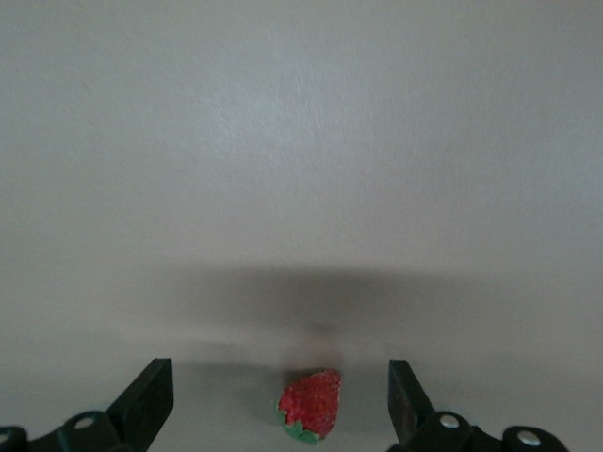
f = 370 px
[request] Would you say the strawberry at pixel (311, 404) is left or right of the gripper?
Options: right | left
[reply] right
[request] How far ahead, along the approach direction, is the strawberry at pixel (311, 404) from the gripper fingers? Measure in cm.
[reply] 0.6 centimeters.
